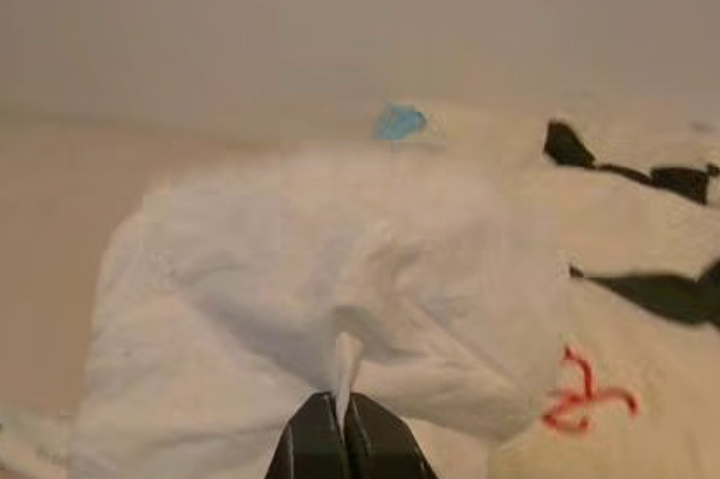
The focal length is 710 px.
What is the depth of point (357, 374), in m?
0.128
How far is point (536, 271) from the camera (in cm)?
15.1
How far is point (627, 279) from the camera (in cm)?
44.5
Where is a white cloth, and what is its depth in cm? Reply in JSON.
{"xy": [264, 285], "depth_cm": 13.4}
